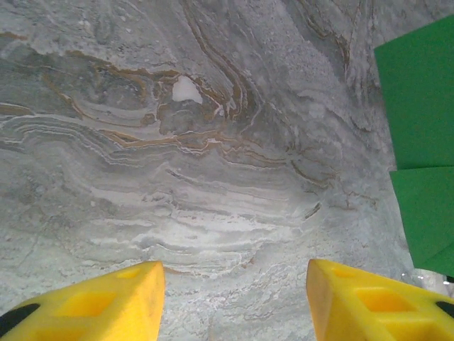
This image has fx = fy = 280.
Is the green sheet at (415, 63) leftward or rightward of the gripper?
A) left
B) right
B)
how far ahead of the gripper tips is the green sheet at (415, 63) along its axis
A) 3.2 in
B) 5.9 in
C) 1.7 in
B)
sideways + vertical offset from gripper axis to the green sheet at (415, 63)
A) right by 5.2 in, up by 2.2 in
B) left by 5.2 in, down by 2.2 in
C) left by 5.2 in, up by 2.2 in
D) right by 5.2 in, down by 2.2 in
A)
